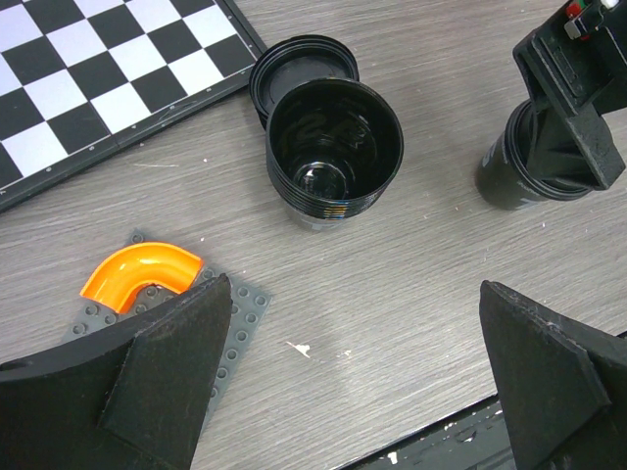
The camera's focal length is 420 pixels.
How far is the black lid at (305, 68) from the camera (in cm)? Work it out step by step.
True span ≈ 9.0 cm
Edge pixels: (251, 95), (346, 48)
Apparent span = sqrt((346 - 251)^2 + (95 - 48)^2) = 106 px
Distance from the camera = focal length * true span / apparent span = 420 * 9.0 / 106 = 35.7 cm
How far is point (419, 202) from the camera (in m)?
0.41
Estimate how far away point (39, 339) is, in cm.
32.4
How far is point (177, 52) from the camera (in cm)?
37.7
